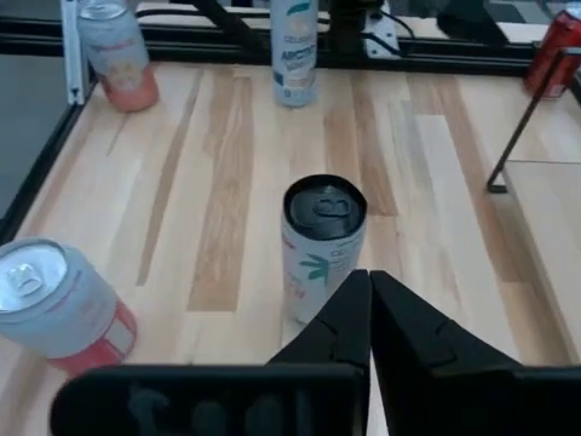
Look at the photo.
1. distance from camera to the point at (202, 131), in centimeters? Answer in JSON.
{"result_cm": 52.5}
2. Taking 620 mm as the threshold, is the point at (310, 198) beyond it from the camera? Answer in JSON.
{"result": false}
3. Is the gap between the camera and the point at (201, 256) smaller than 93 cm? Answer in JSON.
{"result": true}
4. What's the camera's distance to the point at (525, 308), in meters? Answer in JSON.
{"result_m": 0.366}
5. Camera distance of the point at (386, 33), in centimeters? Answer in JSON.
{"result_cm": 62.8}
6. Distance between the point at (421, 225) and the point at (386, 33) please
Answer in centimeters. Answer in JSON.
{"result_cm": 36.8}
